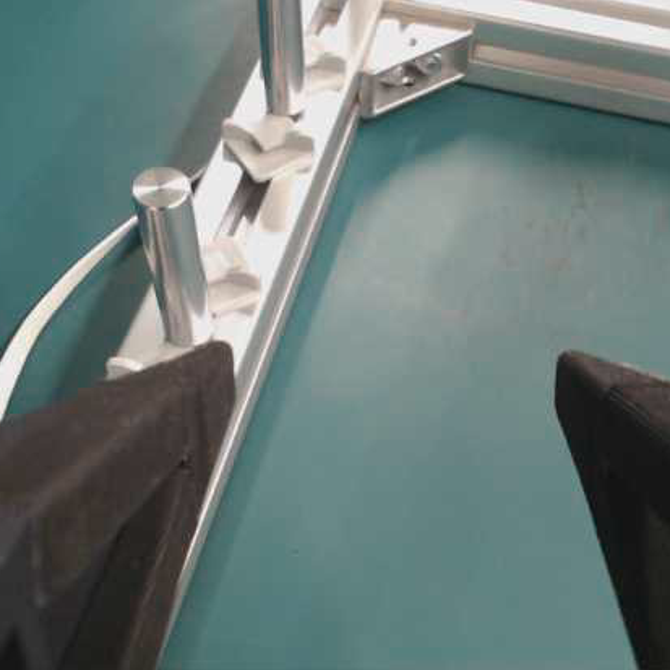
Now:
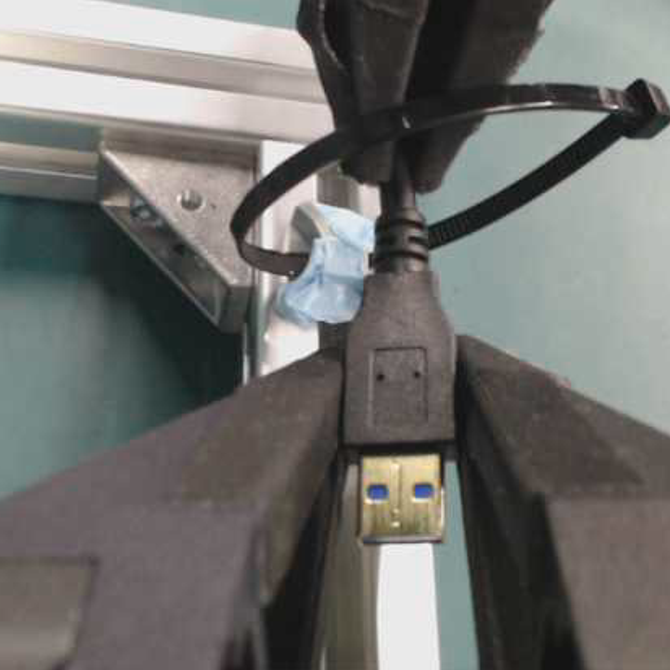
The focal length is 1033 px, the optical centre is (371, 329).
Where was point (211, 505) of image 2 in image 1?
on the gripper
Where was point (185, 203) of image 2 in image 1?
out of view
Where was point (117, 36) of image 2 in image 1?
out of view
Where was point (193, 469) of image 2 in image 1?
on the gripper
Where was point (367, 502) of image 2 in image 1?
out of view
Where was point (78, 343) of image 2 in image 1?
out of view
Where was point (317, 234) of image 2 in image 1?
out of view
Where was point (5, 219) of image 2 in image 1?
out of view
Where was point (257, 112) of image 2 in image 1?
out of view
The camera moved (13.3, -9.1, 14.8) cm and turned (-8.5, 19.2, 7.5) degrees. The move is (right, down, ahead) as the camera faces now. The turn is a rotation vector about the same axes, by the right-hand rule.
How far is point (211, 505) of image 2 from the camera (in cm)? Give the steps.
Same point in image 1: it moves with the camera, so can't triangulate
Depth by eye ≈ 8.0 cm
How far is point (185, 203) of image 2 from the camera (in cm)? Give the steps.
Same point in image 1: out of view, so can't triangulate
Depth by eye ≈ 19.7 cm
